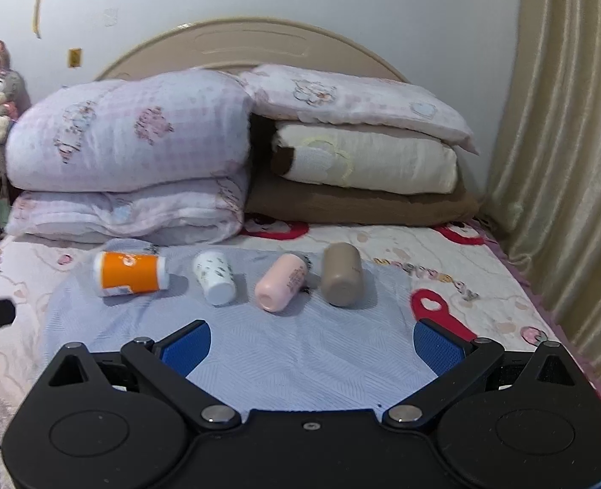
distance from the patterned bedsheet near <459, 261> to the spot at pixel <225, 89> is roughly 690 millimetres
Straight-line distance, the spot at pixel <96, 303> to the curtain near <574, 168>: 1389 millimetres.
In this image, the spot at pixel <528, 248> is behind the patterned bedsheet near <459, 261> by roughly 285 millimetres.
Seen from the camera, the spot at pixel <88, 45> lies at a depth of 898 millimetres.
Between the spot at pixel <223, 220> and the spot at pixel <528, 248>, the distance is 1132 millimetres.
